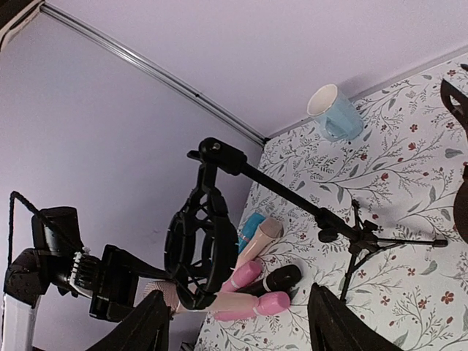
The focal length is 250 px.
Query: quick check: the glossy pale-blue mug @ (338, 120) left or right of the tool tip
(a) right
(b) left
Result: (a)
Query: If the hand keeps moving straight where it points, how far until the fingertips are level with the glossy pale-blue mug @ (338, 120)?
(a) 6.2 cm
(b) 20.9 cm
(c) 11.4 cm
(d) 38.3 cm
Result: (d)
